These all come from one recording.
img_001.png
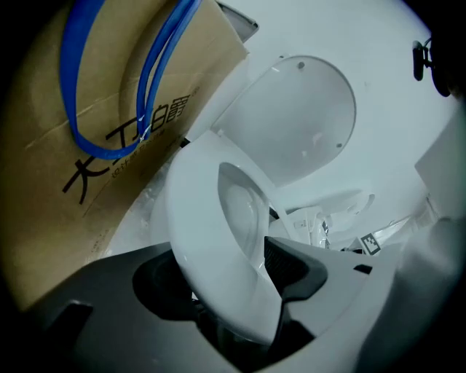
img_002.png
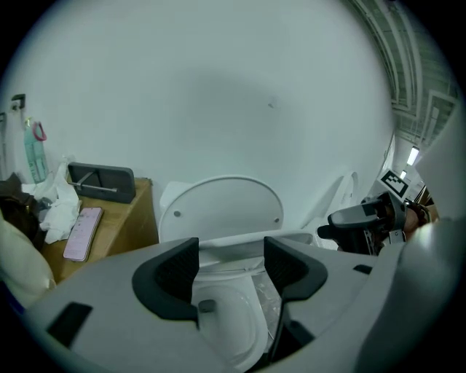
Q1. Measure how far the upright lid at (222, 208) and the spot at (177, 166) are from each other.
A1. about 275 mm

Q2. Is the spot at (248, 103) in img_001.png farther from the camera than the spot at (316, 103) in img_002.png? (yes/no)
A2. no

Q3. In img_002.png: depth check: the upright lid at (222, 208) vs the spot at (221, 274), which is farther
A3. the spot at (221, 274)

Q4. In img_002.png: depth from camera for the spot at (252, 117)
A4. about 373 mm

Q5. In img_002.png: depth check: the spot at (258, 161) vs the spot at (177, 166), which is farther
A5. the spot at (258, 161)

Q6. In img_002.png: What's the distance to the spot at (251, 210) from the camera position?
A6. about 277 mm

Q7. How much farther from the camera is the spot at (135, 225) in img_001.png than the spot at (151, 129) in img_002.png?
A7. 84 mm

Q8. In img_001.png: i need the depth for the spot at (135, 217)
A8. about 408 mm

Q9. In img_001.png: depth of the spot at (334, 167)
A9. about 580 mm

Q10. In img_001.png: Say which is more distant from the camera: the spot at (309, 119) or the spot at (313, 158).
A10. the spot at (313, 158)

